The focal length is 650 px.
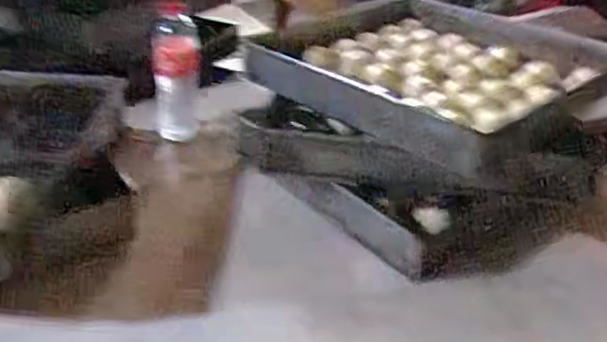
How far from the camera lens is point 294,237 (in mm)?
937

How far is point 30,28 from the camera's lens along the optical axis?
1.25 m

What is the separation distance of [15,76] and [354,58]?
529 mm

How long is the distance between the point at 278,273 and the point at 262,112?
0.24 metres

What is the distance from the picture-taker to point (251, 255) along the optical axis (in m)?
0.95

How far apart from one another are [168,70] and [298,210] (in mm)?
336

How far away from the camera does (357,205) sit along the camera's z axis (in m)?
0.90

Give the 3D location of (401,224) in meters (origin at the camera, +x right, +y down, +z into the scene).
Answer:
(0.135, 0.074, 0.896)

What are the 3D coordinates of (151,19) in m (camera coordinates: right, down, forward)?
(-0.250, -0.249, 1.042)

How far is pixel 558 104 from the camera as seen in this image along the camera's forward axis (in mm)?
768

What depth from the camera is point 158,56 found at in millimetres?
1044

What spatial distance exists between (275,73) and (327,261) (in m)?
0.28

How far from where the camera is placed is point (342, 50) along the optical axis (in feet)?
3.34

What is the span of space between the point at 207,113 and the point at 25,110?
0.967ft

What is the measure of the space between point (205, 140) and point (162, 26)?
0.20m

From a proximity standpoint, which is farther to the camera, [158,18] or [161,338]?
[158,18]

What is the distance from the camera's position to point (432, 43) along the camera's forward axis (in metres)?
1.09

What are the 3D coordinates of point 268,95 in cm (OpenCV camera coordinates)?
(-5.2, -11.3, 95.9)

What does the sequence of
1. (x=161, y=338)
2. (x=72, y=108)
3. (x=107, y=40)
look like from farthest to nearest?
(x=107, y=40) > (x=72, y=108) > (x=161, y=338)

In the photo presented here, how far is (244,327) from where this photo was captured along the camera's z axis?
0.70m

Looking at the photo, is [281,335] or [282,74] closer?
[281,335]

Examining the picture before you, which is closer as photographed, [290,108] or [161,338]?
[161,338]

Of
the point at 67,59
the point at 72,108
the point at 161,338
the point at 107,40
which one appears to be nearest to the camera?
the point at 161,338
